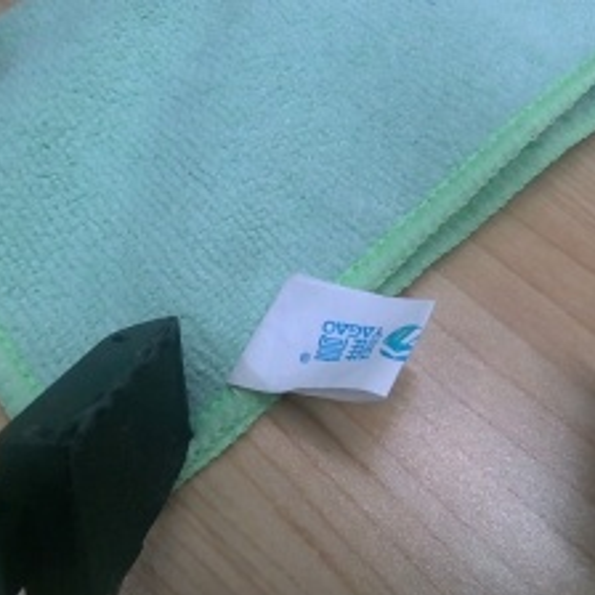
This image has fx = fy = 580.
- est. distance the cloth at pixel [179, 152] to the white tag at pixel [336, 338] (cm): 6.3
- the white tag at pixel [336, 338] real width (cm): 2.5
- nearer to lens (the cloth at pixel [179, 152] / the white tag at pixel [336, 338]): white tag
